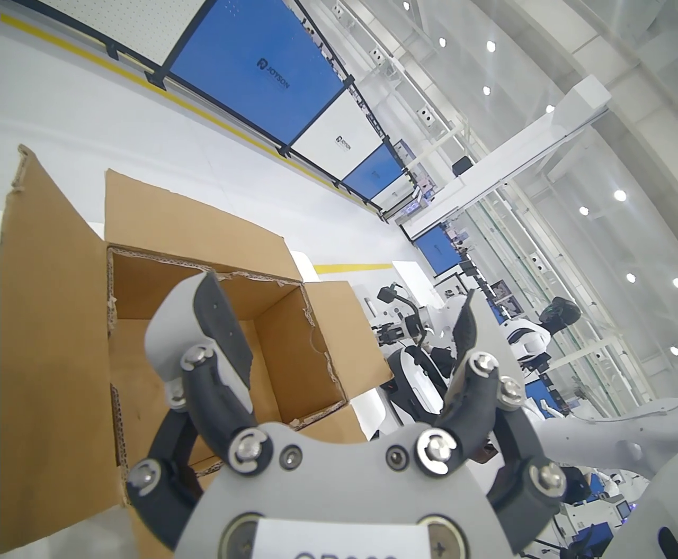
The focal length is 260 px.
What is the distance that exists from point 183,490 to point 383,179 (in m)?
4.995

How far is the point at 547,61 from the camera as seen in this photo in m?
4.035

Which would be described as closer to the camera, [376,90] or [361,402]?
[361,402]

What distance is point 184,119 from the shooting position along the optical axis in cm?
181.9

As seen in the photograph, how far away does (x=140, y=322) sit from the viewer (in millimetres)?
377

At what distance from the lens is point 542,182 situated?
5.770m

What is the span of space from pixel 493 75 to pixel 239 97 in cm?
542.9

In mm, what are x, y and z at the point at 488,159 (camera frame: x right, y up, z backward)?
(2717, 2263, -4623)

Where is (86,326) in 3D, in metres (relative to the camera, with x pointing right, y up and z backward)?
(-0.210, -0.038, -0.195)

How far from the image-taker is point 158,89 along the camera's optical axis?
5.730 ft

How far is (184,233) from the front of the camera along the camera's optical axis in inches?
13.03

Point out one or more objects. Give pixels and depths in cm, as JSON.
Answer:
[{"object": "wall panels", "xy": [273, 69], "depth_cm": 213.2}]

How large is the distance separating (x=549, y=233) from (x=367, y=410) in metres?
7.123

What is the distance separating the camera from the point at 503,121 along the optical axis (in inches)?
202.85

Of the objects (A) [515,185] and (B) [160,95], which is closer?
(B) [160,95]

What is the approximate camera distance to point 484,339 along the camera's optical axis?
0.091 meters

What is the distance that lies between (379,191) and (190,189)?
3.944 meters

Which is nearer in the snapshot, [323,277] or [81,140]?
[81,140]
